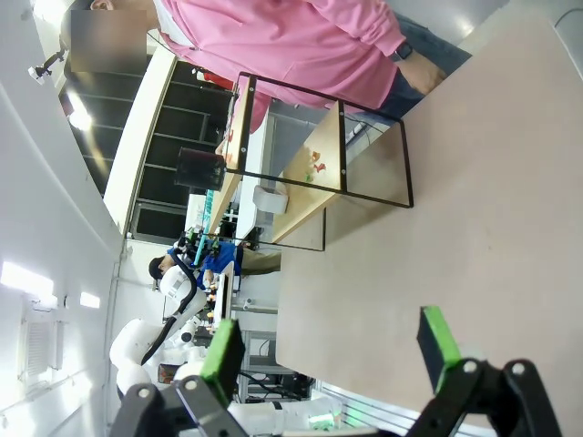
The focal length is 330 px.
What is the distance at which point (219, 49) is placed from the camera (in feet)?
2.215

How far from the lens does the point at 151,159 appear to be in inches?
199.75

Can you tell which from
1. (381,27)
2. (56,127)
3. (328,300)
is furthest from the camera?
(56,127)

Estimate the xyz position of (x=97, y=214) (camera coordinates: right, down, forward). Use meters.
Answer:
(-2.272, -0.170, 3.555)

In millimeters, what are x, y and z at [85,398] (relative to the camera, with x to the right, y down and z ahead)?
(-2664, 2252, 3427)

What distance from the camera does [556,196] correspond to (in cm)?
31.4

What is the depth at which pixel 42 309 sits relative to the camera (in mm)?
2329

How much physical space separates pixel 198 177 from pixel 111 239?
175.75 inches

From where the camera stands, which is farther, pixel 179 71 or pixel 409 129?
pixel 179 71

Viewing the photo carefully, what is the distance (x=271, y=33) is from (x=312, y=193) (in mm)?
345

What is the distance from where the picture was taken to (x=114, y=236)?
4.532 meters

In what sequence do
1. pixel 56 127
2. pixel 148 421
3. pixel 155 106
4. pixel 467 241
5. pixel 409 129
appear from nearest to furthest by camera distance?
pixel 148 421, pixel 467 241, pixel 409 129, pixel 56 127, pixel 155 106

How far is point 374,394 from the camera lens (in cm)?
59.3

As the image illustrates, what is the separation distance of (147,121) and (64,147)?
9.534 ft

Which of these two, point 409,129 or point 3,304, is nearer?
point 409,129

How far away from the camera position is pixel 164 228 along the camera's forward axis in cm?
508.1

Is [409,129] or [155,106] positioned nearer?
[409,129]

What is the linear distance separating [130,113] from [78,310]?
330.9 centimetres

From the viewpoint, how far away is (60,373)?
8.943 feet

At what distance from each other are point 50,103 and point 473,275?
8.566ft

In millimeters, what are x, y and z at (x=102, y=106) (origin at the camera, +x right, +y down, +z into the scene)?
(-3138, -2094, 4820)

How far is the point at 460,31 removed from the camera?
55.28 inches

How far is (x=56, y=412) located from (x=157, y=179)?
3.788 meters
